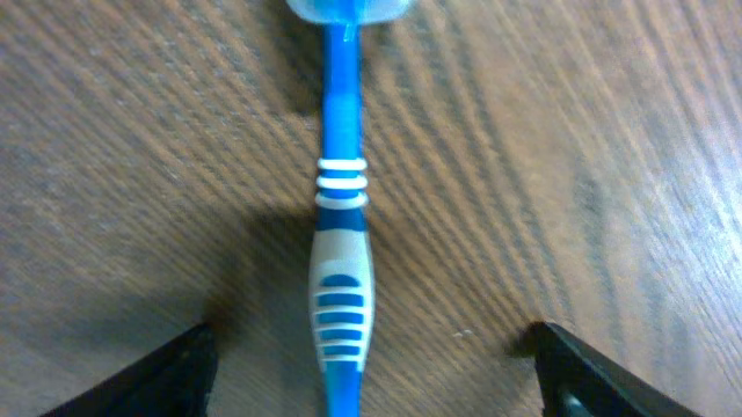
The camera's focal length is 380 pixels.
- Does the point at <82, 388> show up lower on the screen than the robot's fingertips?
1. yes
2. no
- 1
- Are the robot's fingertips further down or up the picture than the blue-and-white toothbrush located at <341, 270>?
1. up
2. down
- 2
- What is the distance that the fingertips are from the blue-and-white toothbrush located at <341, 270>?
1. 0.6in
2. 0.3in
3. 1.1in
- 3
